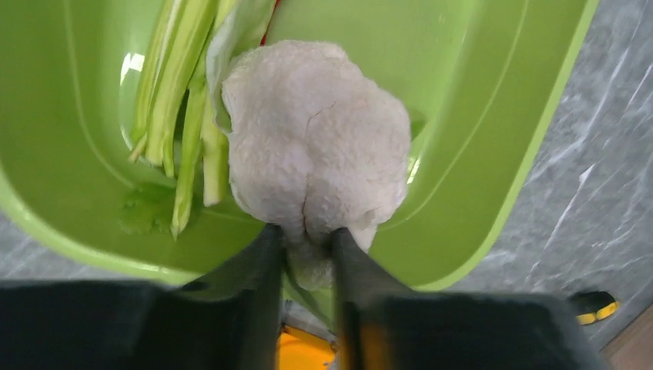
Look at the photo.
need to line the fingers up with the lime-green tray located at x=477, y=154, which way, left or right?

Right

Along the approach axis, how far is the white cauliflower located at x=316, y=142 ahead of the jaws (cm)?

Approximately 1.2 centimeters

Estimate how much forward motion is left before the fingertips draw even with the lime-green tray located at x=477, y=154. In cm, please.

Approximately 8.6 centimeters

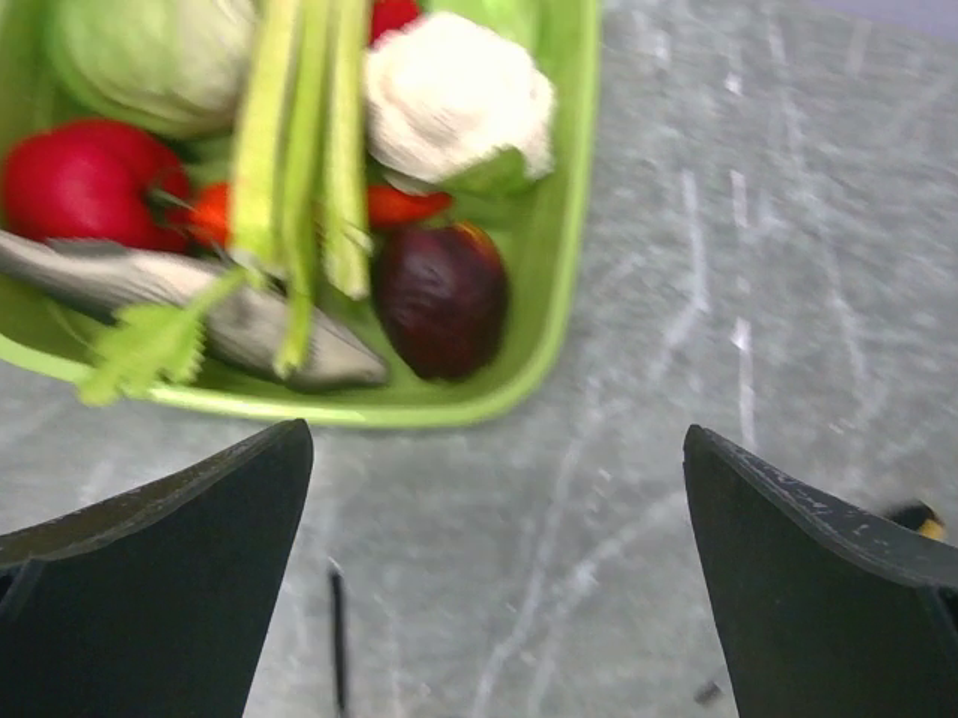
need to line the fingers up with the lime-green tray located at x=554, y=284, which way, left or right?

Right

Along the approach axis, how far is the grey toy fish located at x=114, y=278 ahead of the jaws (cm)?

Approximately 11.6 centimeters

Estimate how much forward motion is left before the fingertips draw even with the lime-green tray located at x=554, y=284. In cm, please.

Approximately 15.4 centimeters

